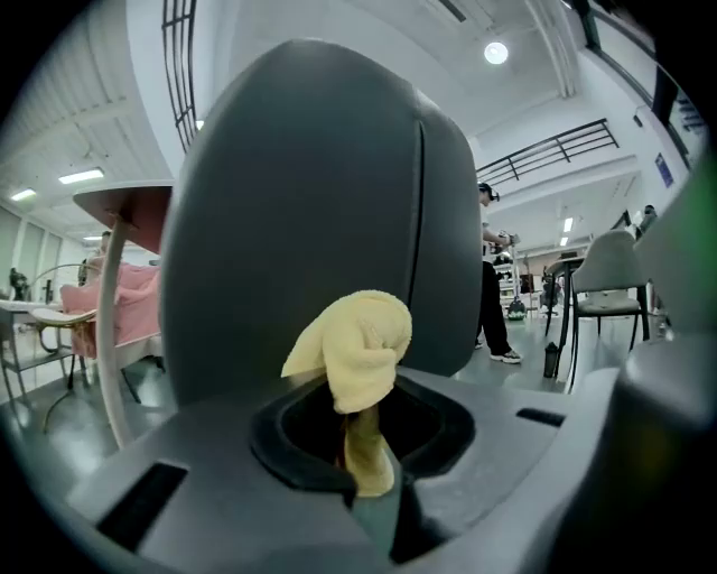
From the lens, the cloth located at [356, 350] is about 3.7 in away.
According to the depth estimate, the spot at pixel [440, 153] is 6.6 in from the camera.
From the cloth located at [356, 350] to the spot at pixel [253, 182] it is 4.9 in.
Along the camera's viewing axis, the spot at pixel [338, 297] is 5.0 in out.
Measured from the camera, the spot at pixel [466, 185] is 7.9 in away.
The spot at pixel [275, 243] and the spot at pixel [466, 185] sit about 10.3 in from each other.
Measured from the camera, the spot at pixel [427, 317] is 7.2 in away.
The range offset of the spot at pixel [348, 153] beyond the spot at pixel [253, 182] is 0.9 in.
